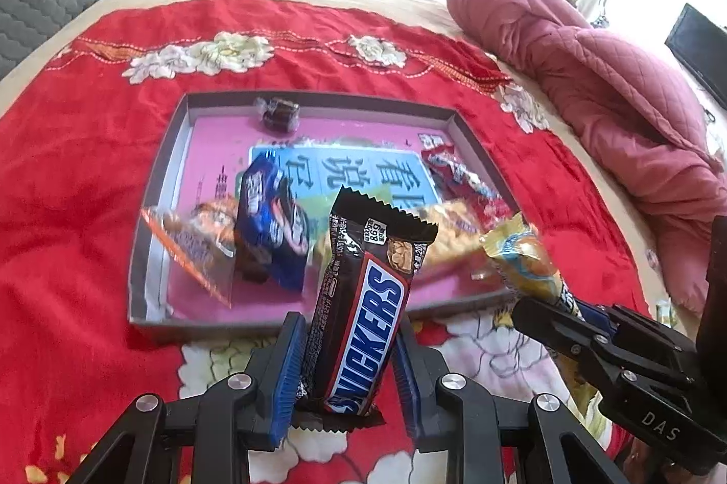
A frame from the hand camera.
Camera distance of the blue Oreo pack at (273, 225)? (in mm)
165 mm
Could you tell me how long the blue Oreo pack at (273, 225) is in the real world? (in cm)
7.8 cm
